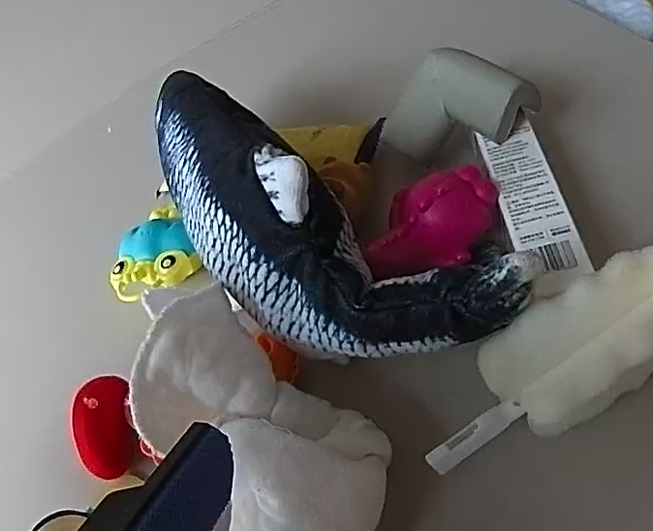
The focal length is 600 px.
Q: Please tell me the depth of the table at (573, 479) as seen from the camera. (in centimeters)
A: approx. 19.2 centimetres
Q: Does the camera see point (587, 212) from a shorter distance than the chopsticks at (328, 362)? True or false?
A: I don't see any chopsticks in this image.
Q: Need depth of point (459, 276) from the camera. (in centimeters)
A: approx. 19.9 centimetres
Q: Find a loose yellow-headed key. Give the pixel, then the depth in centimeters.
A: I don't see any loose yellow-headed key in this image.
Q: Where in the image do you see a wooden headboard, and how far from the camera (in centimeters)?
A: There isn't a wooden headboard in this view.
